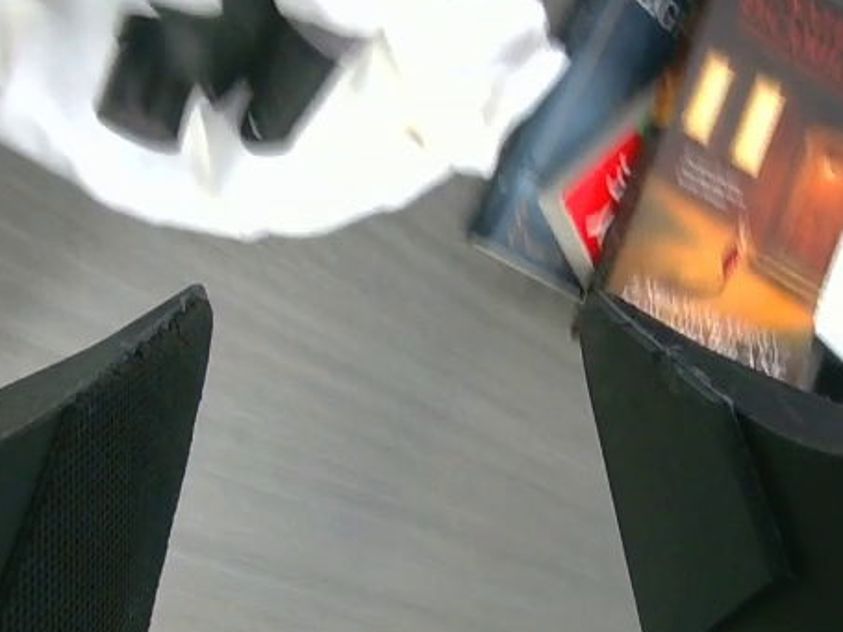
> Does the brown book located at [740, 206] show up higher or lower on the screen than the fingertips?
Higher.
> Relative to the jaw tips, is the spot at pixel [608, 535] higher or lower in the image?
Lower.
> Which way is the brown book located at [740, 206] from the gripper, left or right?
Right.
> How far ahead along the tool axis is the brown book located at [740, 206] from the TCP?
~0.136 metres.
